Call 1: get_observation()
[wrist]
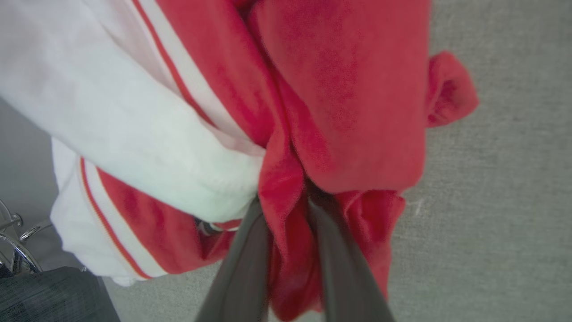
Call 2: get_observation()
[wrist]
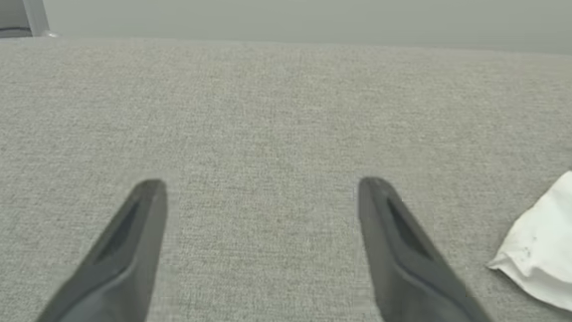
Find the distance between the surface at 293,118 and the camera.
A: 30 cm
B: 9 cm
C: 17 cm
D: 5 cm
A
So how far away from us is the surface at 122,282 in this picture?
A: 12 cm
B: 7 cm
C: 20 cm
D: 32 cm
B
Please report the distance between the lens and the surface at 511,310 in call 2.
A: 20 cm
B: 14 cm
A
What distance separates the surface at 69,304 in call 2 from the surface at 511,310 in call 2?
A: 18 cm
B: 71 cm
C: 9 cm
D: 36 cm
A
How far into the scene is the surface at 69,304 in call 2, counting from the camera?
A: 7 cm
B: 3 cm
A
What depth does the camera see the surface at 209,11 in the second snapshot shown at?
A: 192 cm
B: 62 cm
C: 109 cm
B
